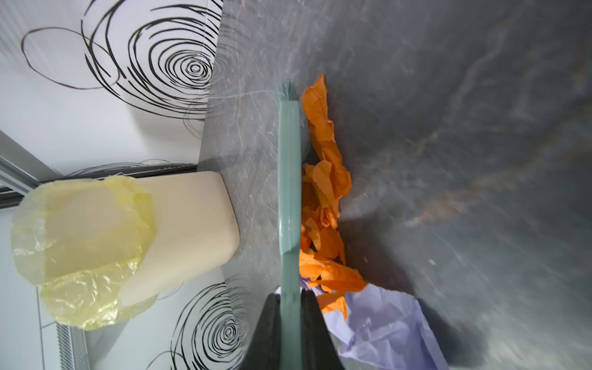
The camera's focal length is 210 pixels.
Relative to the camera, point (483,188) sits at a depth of 8.9 cm.
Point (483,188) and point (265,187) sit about 22.0 cm from each other.
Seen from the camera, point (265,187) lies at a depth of 27.6 cm.
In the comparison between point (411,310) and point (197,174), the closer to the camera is point (411,310).
